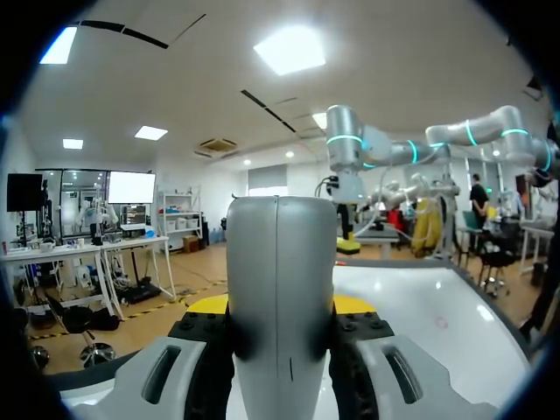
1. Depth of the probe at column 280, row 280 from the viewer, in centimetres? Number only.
7
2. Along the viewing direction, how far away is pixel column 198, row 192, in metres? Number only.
4.79
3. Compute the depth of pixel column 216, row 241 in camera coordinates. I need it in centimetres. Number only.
528
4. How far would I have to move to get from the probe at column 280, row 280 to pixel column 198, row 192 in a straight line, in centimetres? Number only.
535
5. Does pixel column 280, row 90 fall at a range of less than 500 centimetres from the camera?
yes
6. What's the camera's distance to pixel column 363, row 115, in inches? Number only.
109
